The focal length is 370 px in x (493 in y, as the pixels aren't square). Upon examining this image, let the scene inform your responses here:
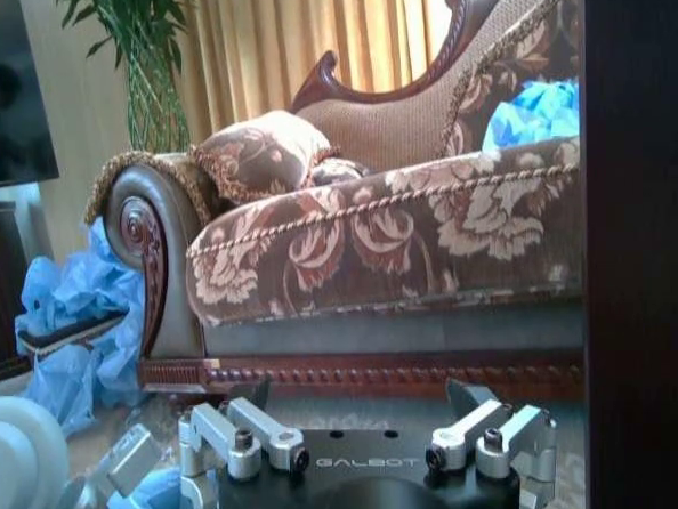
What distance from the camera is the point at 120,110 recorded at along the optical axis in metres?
2.582

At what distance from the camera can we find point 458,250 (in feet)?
2.378

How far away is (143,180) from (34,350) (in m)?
0.810

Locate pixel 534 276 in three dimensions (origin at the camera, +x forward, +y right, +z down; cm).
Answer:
(68.3, 36.0, 3.1)

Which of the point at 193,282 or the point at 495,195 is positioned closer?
the point at 495,195

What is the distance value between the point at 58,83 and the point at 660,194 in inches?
107.72

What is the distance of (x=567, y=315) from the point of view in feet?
2.482

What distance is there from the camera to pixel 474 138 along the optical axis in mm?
1253

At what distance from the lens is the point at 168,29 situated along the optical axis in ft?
6.739

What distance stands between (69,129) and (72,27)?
18.02 inches

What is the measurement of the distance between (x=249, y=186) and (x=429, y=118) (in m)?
0.883

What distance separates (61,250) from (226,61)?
4.548ft

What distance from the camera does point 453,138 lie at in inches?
51.39

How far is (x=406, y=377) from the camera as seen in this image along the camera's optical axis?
87.3cm

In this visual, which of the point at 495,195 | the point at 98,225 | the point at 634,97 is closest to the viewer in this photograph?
the point at 634,97

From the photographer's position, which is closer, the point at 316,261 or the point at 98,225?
the point at 316,261

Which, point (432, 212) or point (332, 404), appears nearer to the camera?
point (432, 212)

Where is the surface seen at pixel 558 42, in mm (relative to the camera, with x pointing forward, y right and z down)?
(1216, 713, -514)

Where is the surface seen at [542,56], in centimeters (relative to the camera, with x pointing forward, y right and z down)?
(122.4, 66.6, -48.5)

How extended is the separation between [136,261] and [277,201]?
1.582 feet

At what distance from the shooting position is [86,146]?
233.0cm

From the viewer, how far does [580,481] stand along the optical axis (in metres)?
0.696

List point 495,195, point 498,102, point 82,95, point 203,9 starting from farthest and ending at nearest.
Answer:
point 203,9, point 82,95, point 498,102, point 495,195
